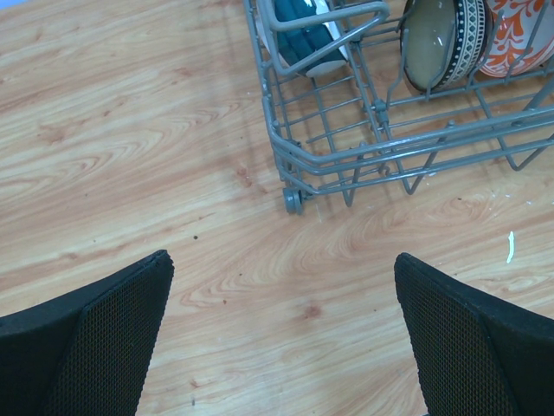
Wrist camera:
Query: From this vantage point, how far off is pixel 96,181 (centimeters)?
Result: 45.0 cm
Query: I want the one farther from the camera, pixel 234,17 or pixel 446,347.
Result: pixel 234,17
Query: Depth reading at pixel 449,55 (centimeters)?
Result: 34.3 cm
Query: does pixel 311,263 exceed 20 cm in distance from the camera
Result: yes
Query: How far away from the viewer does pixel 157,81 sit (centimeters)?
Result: 50.0 cm
